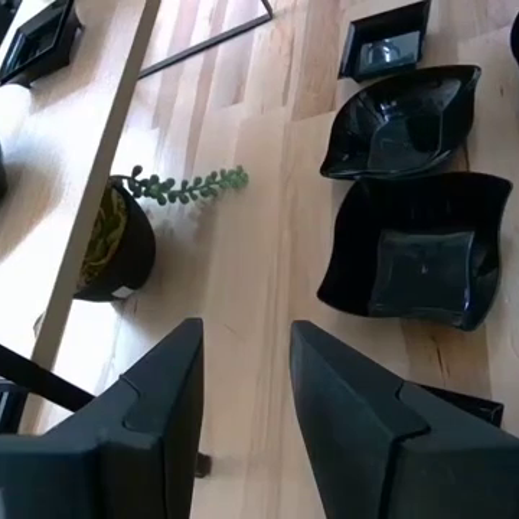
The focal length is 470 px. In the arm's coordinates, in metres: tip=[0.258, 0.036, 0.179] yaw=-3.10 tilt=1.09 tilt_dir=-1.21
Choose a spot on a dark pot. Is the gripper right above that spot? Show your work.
Dark pot: pixel (113, 237)
Going straight down, the gripper lands at: (416, 487)
Offset right in the picture ≈ -0.163 m
Offset up in the picture ≈ 0.182 m
Picture right, in the arm's axes = (cos(yaw), sin(yaw)) = (cos(-3.10), sin(-3.10)) = (-0.999, -0.042)
Picture up, in the arm's axes = (-sin(yaw), cos(yaw)) = (0.042, -0.999)
Move = offset right × picture right + offset up × picture up = -0.163 × (-0.999, -0.042) + 0.182 × (0.042, -0.999) = (0.170, -0.175) m
Target = tip + move = (0.258, 0.036) + (0.170, -0.175) = (0.428, -0.139) m
Length of the move = √(0.170² + (-0.175)²) = 0.244 m
Lined up (within 0.02 m)? 0.244 ≥ 0.02, so no
